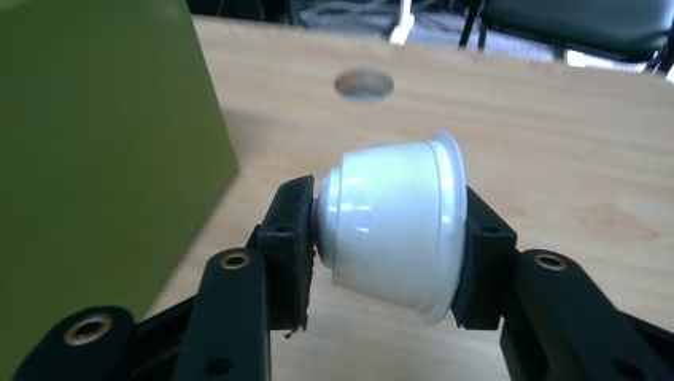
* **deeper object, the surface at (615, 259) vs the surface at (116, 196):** The surface at (615, 259)
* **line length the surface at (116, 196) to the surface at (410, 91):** 22.8 cm
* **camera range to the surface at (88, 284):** 12.7 cm
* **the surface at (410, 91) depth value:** 28.5 cm
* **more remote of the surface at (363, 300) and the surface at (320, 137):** The surface at (320, 137)
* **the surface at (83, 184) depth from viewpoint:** 11.7 cm
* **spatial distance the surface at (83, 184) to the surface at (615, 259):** 24.2 cm
